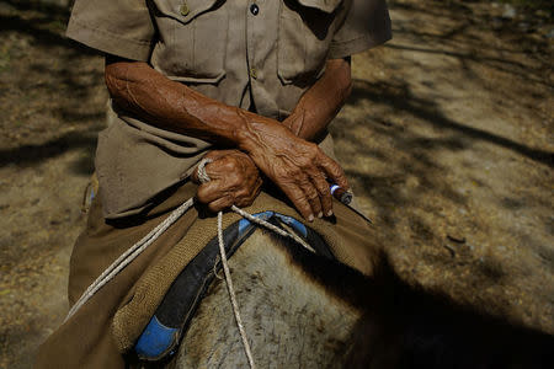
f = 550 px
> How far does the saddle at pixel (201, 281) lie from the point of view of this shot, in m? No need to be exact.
0.92 m
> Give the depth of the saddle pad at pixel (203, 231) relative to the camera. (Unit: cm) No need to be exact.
95 cm
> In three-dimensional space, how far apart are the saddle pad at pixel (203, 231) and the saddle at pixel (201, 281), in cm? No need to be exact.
8 cm
